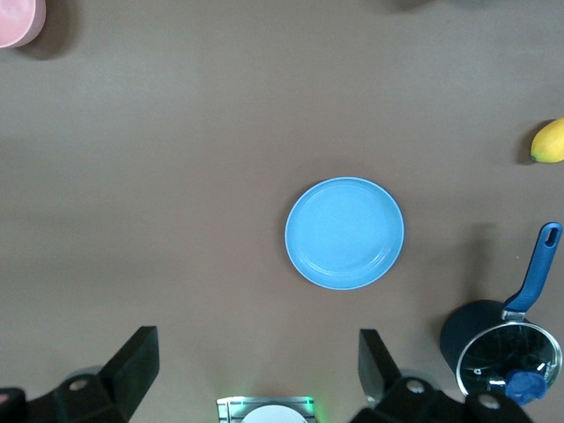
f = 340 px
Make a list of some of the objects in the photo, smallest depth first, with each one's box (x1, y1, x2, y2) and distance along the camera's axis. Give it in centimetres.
blue plate: [286, 177, 404, 290]; 58.7 cm
blue saucepan: [440, 222, 562, 405]; 59.6 cm

